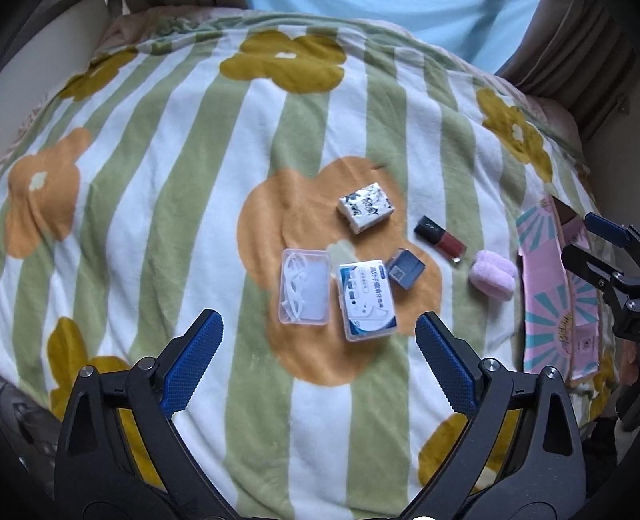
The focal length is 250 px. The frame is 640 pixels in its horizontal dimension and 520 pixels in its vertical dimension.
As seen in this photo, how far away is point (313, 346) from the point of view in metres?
0.251

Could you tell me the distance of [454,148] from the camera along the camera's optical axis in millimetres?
371

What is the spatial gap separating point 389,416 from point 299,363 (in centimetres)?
12.2

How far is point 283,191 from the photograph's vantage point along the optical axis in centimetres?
30.9

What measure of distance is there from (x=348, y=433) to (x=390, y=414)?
0.052 metres

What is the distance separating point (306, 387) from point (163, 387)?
8.16 inches

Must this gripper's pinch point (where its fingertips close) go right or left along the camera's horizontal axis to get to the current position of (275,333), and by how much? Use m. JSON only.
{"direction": "left", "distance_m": 0.048}

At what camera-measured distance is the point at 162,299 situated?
22.8cm

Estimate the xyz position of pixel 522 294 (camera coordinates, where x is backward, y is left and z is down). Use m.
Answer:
(-0.310, -0.346, 0.085)

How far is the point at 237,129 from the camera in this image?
32.4cm

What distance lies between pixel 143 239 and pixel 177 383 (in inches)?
10.19

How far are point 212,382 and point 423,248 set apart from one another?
1.029 feet

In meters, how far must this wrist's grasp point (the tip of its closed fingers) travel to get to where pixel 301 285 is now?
0.139

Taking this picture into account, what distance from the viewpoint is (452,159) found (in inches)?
14.64

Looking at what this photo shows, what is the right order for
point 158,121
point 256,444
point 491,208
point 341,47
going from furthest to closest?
point 341,47, point 491,208, point 158,121, point 256,444

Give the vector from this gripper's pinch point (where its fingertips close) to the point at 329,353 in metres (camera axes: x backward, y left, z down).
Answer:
(-0.121, -0.010, 0.084)

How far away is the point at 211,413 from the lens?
197 millimetres

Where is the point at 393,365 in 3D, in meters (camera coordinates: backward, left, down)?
(-0.254, -0.086, 0.140)

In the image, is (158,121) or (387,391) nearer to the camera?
(387,391)

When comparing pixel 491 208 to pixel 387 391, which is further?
pixel 491 208

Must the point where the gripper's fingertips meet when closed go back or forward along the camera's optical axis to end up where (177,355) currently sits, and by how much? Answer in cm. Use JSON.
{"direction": "back", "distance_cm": 6.0}

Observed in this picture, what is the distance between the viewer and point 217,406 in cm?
20.3

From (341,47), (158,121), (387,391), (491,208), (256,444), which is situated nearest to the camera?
(256,444)

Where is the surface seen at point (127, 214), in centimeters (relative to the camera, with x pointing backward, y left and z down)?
(-25.3, 25.7, -4.1)

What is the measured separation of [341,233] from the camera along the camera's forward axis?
1.024 feet

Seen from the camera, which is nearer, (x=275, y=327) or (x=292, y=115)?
(x=275, y=327)

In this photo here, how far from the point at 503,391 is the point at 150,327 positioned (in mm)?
313
